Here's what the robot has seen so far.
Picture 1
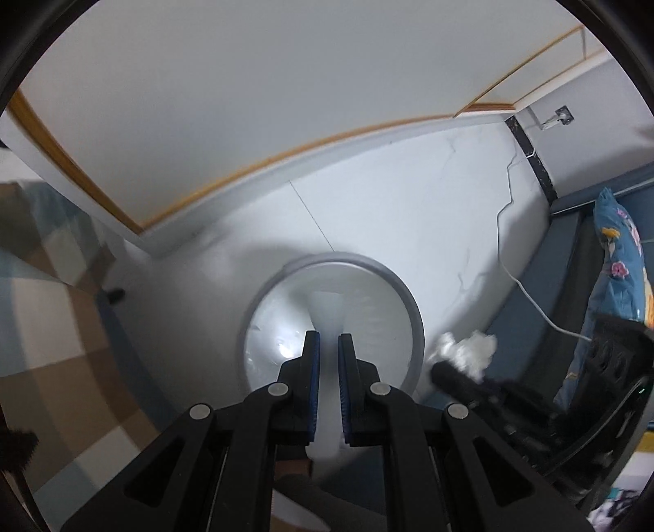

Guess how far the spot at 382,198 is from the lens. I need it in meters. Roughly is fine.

0.54 m

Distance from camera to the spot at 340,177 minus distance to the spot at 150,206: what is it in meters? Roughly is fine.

0.26 m

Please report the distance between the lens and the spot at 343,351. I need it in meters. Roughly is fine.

0.10 m

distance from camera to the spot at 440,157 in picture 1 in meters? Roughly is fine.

0.63 m

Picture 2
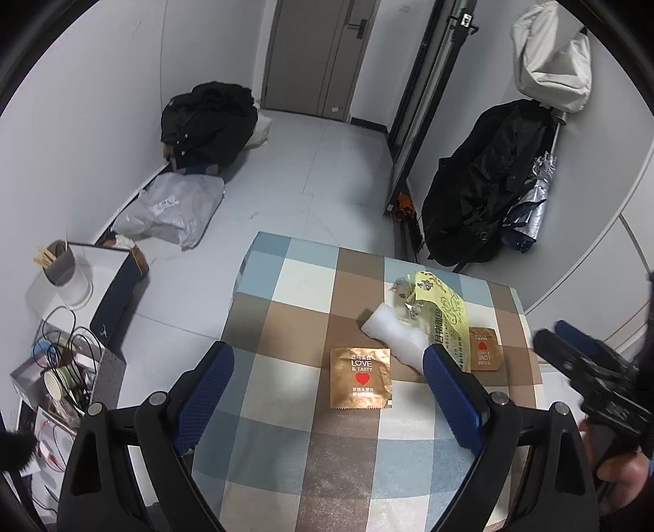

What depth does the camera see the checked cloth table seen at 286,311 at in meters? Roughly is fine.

0.26 m

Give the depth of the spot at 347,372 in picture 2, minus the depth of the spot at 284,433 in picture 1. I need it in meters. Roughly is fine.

0.17 m

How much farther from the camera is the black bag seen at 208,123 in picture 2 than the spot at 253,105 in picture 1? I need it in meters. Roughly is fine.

0.56 m

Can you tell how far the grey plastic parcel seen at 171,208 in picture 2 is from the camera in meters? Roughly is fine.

0.73 m

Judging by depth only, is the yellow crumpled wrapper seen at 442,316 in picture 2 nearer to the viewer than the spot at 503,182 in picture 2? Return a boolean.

True

